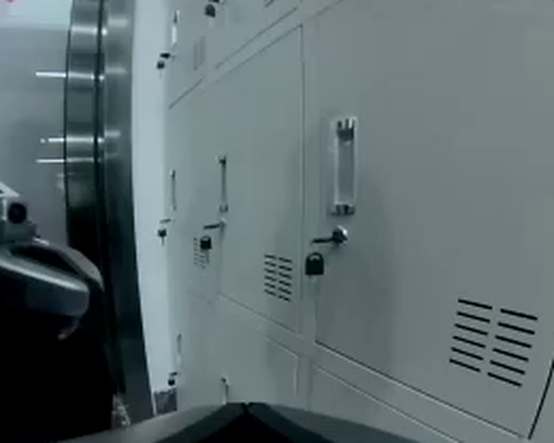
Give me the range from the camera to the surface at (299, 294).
approximately 17.7 inches
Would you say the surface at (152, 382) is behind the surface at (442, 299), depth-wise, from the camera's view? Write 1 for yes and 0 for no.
1
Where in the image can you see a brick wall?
not visible
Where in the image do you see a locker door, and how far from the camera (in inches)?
(425, 182), 11.8 inches
